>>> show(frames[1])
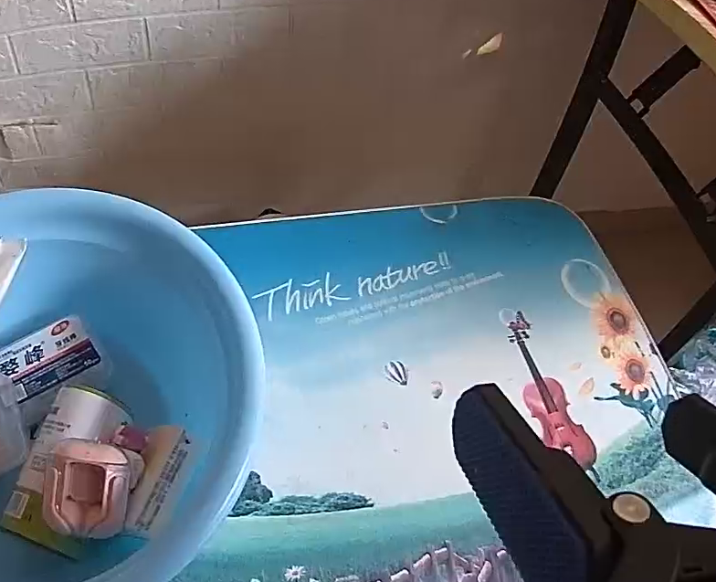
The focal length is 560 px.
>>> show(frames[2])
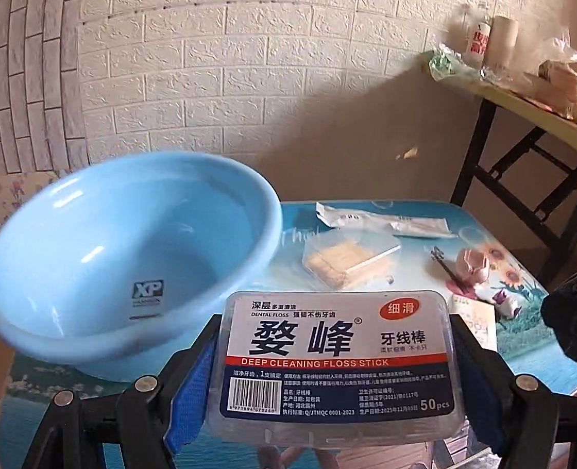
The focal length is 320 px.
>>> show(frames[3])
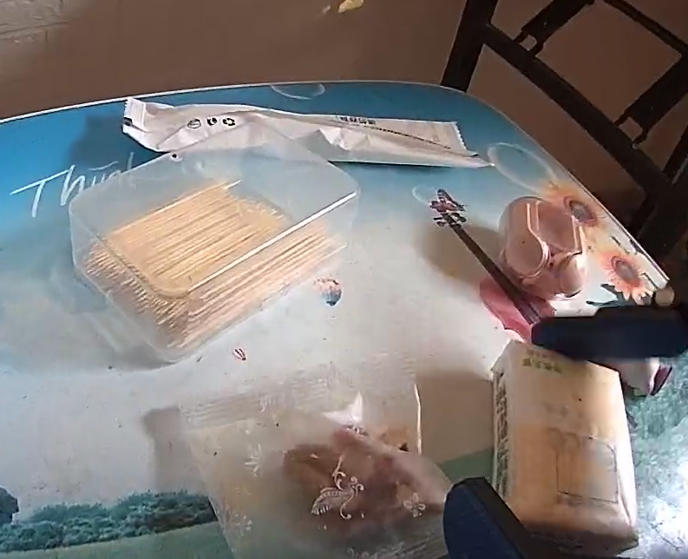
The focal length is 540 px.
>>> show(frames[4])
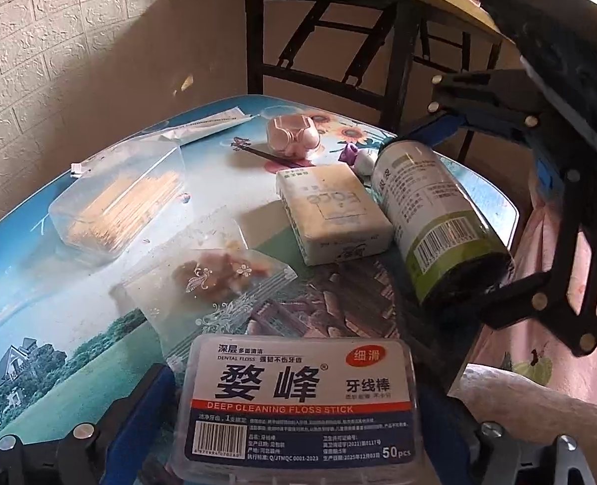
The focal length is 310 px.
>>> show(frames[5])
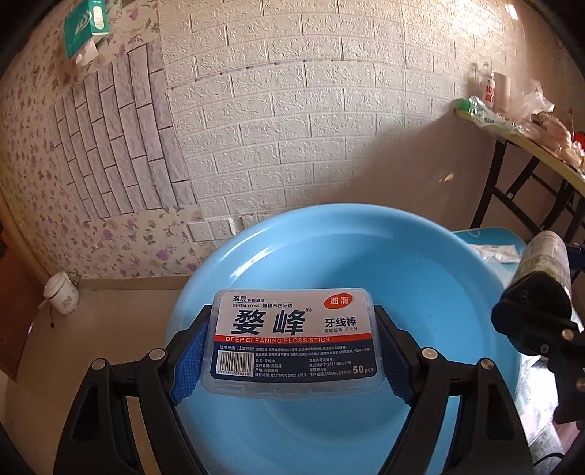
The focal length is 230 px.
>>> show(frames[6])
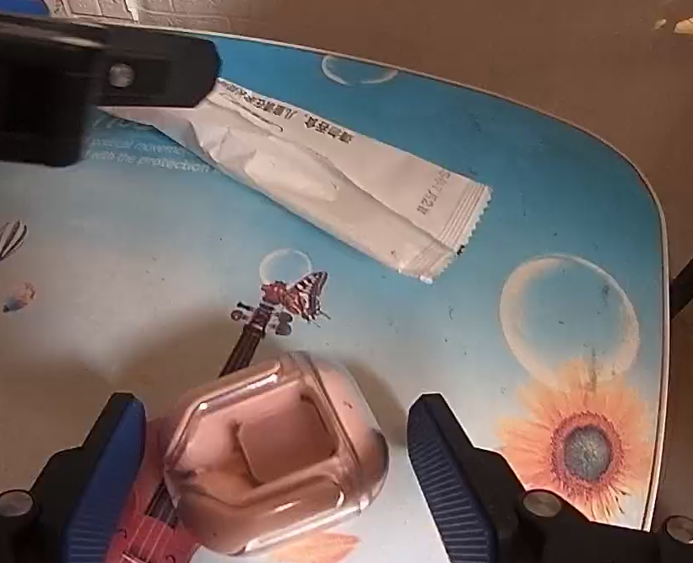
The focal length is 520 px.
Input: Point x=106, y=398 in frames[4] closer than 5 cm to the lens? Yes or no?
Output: no
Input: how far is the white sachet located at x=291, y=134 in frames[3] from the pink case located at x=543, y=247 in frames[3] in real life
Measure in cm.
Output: 12.0 cm
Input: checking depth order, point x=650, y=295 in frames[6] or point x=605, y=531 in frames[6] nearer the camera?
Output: point x=605, y=531 in frames[6]
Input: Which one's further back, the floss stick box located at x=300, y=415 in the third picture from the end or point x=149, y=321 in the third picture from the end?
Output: point x=149, y=321 in the third picture from the end
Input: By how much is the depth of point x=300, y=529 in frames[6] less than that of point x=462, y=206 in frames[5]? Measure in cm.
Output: 63.9 cm
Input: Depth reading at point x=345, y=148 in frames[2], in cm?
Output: 81.6 cm
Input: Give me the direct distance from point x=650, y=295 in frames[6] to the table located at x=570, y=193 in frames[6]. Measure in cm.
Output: 4.9 cm
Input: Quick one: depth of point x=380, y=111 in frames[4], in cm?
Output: 51.8 cm
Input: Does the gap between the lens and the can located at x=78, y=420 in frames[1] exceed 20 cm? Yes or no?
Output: yes
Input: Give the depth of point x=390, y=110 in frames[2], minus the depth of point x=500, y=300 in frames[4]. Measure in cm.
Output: 65.4 cm
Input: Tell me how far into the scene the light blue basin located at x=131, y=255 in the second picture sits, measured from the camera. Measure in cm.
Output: 31.3 cm
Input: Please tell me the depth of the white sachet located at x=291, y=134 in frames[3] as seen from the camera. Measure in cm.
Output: 23.6 cm
